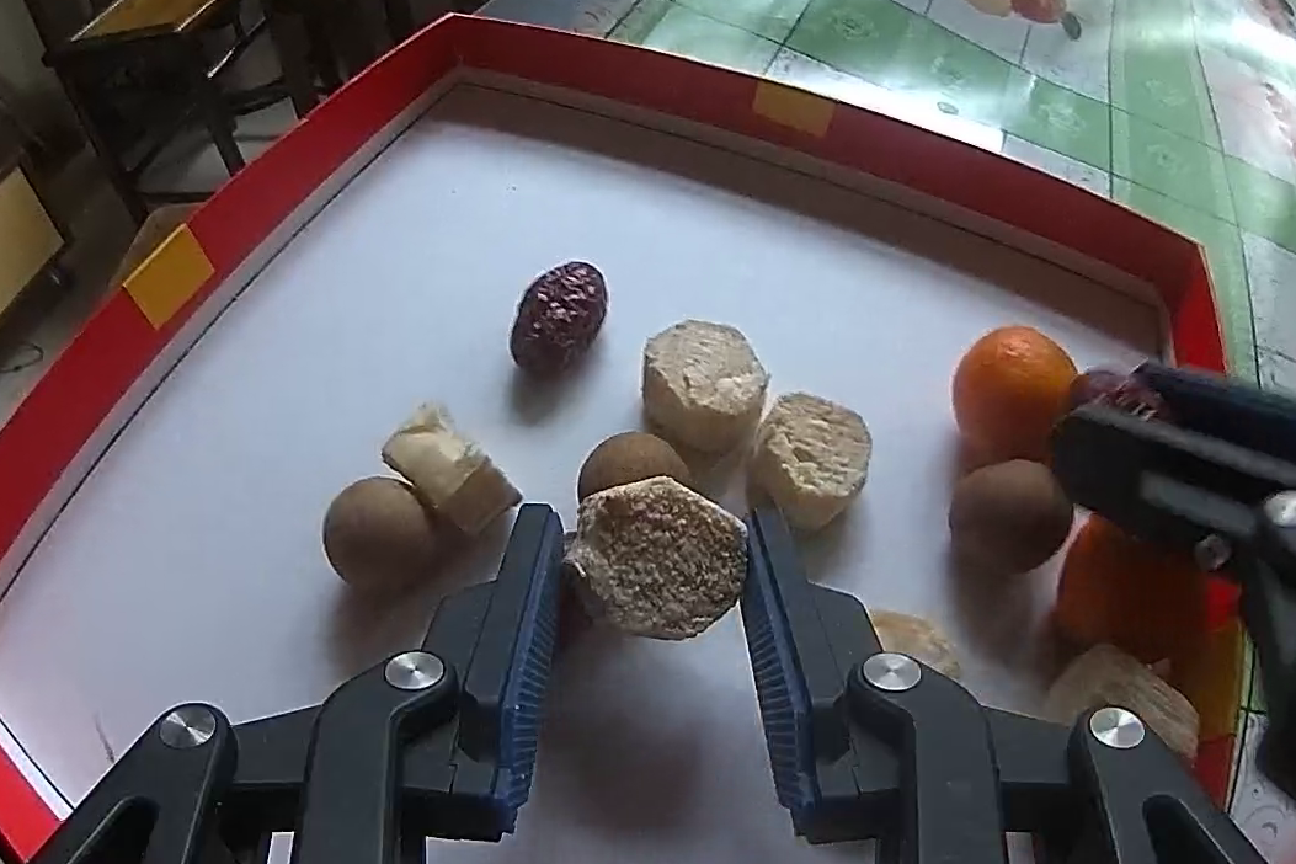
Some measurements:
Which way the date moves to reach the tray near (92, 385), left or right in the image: left.
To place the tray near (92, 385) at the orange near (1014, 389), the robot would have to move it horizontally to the right in the image.
